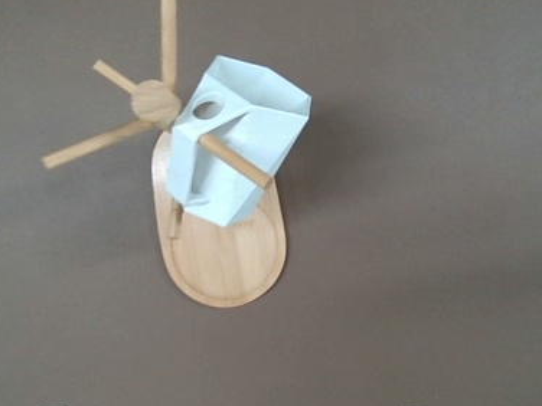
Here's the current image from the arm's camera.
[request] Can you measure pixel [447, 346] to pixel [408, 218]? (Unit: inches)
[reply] 6.1 inches
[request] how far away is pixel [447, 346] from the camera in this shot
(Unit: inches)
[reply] 24.8 inches
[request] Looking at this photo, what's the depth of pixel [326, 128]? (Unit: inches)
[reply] 24.5 inches
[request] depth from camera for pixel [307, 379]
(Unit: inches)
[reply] 24.9 inches
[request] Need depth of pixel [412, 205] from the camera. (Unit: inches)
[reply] 24.6 inches
